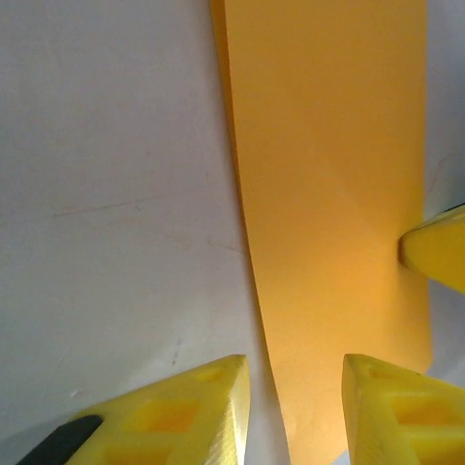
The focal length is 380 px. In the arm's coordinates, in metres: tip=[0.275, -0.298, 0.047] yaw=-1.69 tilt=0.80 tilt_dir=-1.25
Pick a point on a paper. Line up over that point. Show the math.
Paper: pixel (324, 77)
Where the gripper would land: (228, 337)
Offset right in the picture ≈ 0.039 m
Offset up in the picture ≈ 0.081 m
Picture right, in the arm's axes = (cos(yaw), sin(yaw)) = (cos(-1.69), sin(-1.69)) = (-0.119, -0.993)
Picture up, in the arm's axes = (-sin(yaw), cos(yaw)) = (0.993, -0.119)
Move = offset right * picture right + offset up * picture up = 0.039 * (-0.119, -0.993) + 0.081 * (0.993, -0.119) = (0.076, -0.048) m
Goal = tip + move = (0.275, -0.298) + (0.076, -0.048) = (0.351, -0.346) m
Distance to move = sqrt(0.076^2 + (-0.048)^2) = 0.090 m
Lined up before the move (within 0.02 m)? 0.090 >= 0.02, so no
